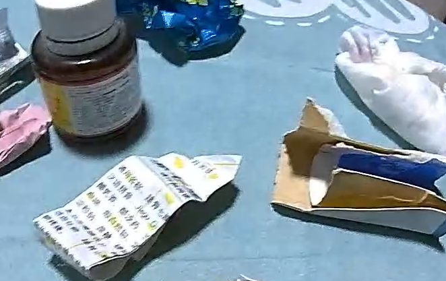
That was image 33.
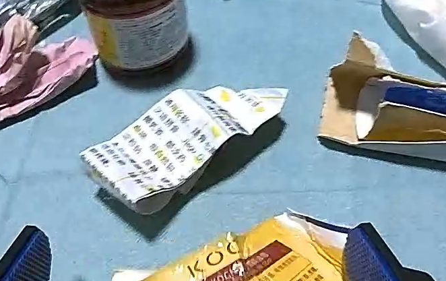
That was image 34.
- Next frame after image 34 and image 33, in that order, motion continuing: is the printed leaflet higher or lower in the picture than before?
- Lower
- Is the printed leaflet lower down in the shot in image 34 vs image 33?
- No
